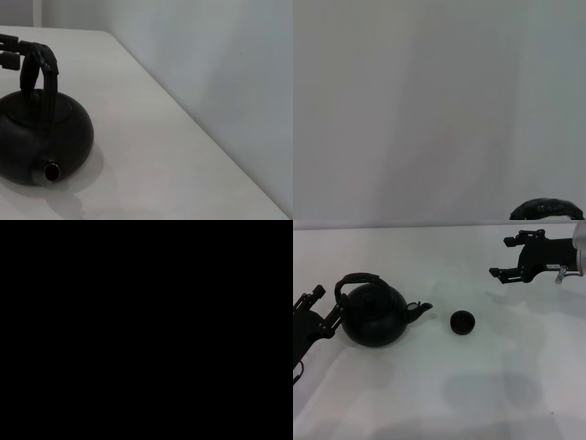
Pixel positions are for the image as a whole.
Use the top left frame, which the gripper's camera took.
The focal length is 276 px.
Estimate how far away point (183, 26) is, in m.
0.53
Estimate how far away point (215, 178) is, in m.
0.42
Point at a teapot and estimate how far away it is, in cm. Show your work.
Position in the image: (41, 137)
Edge pixels: (46, 45), (46, 185)
Span in pixels = 185 − 45 = 140 px
True span ≈ 14.0 cm
Distance from the camera = focal length × true span ÷ span in pixels = 276 × 14.0 ÷ 140 = 27.6 cm
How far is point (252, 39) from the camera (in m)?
0.41
